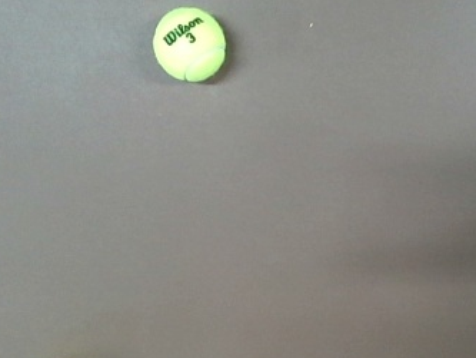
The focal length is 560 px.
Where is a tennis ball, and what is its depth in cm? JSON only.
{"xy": [187, 43], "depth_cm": 51.4}
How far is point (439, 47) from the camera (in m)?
0.58
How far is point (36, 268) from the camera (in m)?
0.63
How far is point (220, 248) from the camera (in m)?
0.63
